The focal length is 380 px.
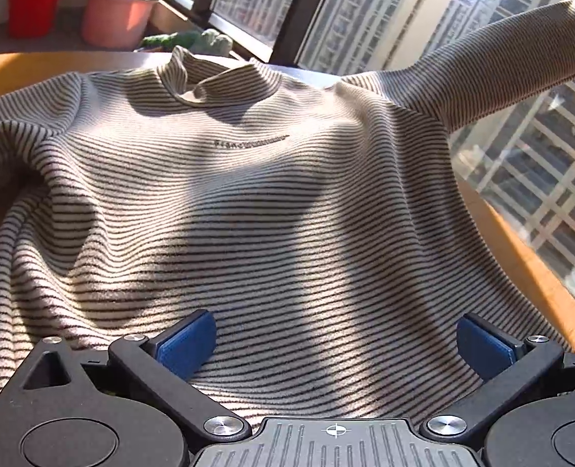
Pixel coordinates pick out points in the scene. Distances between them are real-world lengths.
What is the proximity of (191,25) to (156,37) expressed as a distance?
17.2 centimetres

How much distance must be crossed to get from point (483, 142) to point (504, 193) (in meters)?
0.164

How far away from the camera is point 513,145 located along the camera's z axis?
0.890 meters

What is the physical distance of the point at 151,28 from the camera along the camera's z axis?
1.737 metres

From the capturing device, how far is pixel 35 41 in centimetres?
135.2

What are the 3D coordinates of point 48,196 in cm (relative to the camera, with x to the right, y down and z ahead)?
(-10.9, -1.6, 14.5)

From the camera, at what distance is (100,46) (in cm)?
149.0

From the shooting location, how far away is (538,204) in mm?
890

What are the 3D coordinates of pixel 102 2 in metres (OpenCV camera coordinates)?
(-0.890, -1.037, 1.336)

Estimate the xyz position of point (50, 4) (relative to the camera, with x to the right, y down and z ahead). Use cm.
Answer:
(-121.7, -109.5, 132.3)

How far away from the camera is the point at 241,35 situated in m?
1.441

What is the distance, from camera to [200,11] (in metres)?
1.593

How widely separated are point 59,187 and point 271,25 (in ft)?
4.804

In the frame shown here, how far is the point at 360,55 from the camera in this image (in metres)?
1.138

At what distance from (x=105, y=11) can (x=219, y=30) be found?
57.6 cm

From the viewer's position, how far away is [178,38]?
141.7 cm

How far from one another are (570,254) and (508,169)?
0.313m
